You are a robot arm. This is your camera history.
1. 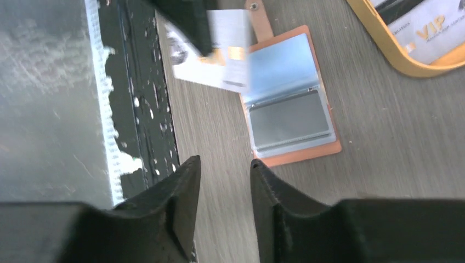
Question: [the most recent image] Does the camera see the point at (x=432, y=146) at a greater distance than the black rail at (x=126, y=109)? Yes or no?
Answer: No

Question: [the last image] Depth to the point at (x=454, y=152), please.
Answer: 24.6 cm

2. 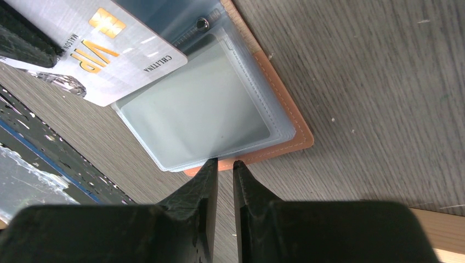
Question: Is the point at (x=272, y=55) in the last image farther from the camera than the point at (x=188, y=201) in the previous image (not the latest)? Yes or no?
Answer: Yes

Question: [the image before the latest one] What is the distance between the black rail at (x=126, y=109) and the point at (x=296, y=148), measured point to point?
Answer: 26.1 cm

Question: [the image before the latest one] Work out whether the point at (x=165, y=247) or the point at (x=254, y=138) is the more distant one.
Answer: The point at (x=254, y=138)

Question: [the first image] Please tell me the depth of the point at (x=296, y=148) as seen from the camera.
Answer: 28.2 cm

